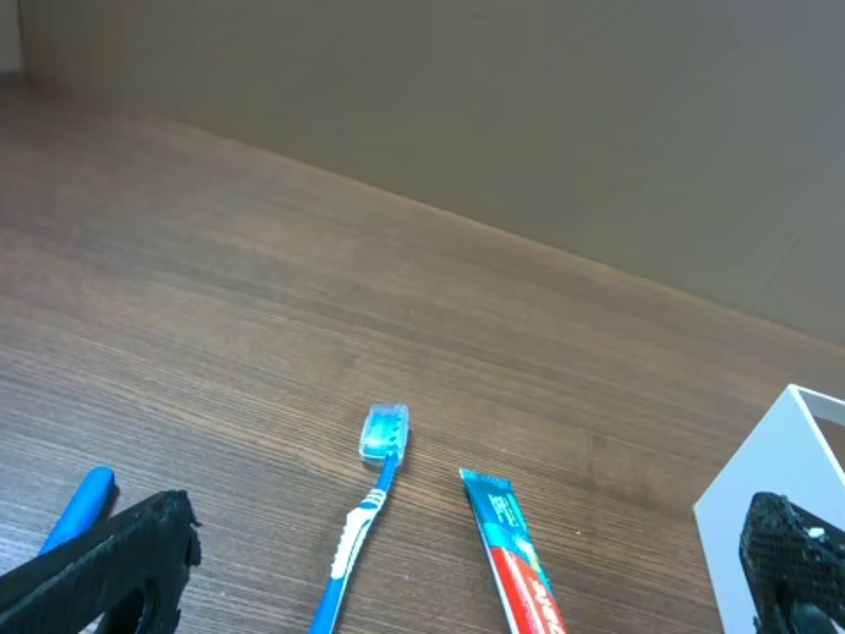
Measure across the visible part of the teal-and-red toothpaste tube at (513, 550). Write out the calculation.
Actual size ≈ 2.2 cm
Edge pixels: (488, 559), (532, 545)
Size in pixels = √((532 − 488)² + (559 − 545)²) = 46 px
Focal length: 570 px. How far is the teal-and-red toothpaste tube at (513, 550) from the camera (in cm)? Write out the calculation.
Distance from the camera = focal length × actual size / size in pixels = 570 × 2.2 / 46 = 27.3 cm
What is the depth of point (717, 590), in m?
0.30
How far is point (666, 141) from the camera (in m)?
0.53
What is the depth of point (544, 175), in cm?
56.6
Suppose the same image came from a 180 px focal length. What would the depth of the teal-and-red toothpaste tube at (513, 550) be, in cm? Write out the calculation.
Distance from the camera = focal length × actual size / size in pixels = 180 × 2.2 / 46 = 8.6 cm
